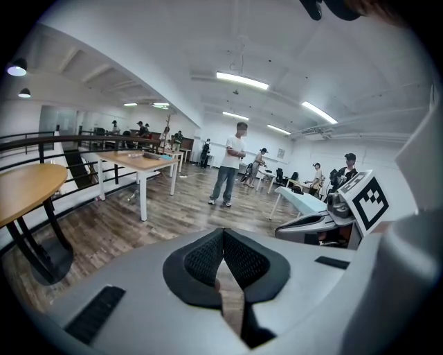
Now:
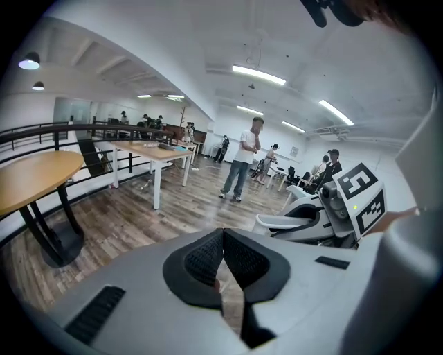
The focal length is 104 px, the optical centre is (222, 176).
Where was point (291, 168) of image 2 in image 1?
[279, 169]
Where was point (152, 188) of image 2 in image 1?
[139, 199]
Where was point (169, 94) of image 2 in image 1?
[155, 102]
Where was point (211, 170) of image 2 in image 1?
[199, 177]
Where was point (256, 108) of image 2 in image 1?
[241, 113]
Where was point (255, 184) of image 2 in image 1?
[244, 187]
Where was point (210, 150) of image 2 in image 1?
[198, 156]
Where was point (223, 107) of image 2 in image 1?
[209, 113]
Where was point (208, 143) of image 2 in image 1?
[196, 150]
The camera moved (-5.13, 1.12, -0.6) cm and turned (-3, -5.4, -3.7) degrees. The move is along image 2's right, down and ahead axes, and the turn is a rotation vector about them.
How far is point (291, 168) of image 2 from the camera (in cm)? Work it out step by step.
In image 1: (279, 169)
Lens distortion: too large to triangulate
Estimated depth ≈ 514.1 cm
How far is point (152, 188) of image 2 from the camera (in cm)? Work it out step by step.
In image 1: (139, 199)
Lens distortion: too large to triangulate
Estimated depth ≈ 171.1 cm
